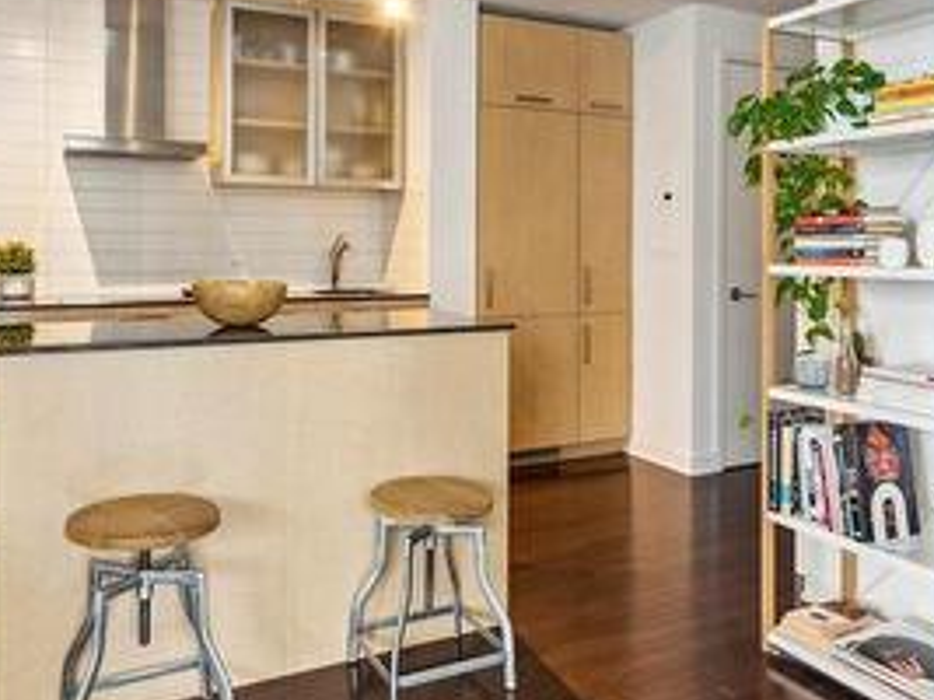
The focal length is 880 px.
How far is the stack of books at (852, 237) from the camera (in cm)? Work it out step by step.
Edge pixels: (788, 237), (915, 237)
Physical span ≈ 35.3 cm
Apparent span = 915 - 788 = 127 px
Distance from the camera = focal length * physical span / apparent span = 880 * 35.3 / 127 = 244.6 cm
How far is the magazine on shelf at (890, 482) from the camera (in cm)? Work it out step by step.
Edge pixels: (878, 422), (890, 543)
Physical span ≈ 33.1 cm
Apparent span = sqrt((890 - 878)^2 + (543 - 422)^2) = 122 px
Distance from the camera = focal length * physical span / apparent span = 880 * 33.1 / 122 = 238.8 cm
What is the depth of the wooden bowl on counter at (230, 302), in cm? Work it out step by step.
Edge pixels: (187, 297), (288, 297)
Physical span ≈ 29.3 cm
Apparent span = 288 - 187 = 101 px
Distance from the camera = focal length * physical span / apparent span = 880 * 29.3 / 101 = 255.3 cm
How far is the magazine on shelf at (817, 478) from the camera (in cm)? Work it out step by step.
Edge pixels: (819, 424), (824, 527)
Physical span ≈ 29.3 cm
Apparent span = sqrt((824 - 819)^2 + (527 - 424)^2) = 103 px
Distance from the camera = focal length * physical span / apparent span = 880 * 29.3 / 103 = 250.3 cm
